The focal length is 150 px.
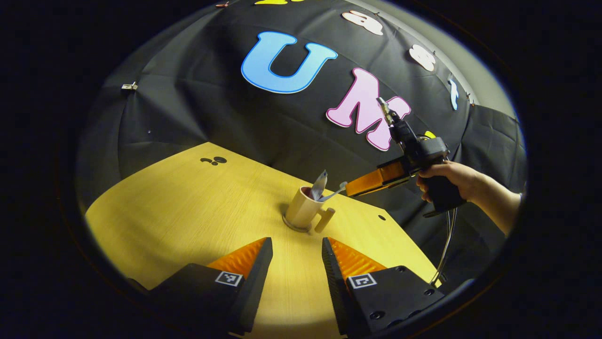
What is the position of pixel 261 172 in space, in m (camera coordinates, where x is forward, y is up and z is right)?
(0.604, 0.007, -0.161)

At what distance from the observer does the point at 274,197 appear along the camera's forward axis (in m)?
0.483

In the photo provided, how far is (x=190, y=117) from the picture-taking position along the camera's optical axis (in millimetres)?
481

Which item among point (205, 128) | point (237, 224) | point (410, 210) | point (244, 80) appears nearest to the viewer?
point (237, 224)

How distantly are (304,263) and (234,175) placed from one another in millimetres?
376

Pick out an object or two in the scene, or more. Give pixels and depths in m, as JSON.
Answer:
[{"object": "table", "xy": [187, 207], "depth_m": 0.251}]

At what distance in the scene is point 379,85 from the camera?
0.480 m

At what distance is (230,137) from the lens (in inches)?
23.42

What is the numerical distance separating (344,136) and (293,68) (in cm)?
38.4

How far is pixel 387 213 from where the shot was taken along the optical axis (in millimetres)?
852

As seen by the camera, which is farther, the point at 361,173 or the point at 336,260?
the point at 361,173

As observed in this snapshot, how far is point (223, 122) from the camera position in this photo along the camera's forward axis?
547 mm

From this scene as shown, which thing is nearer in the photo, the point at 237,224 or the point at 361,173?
the point at 237,224

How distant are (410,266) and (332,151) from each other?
650 millimetres

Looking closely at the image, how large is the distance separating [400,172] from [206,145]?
2.323 feet

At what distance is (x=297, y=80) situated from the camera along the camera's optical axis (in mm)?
460

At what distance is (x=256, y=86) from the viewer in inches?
18.26

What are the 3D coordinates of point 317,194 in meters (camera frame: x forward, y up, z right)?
(0.385, -0.061, 0.042)
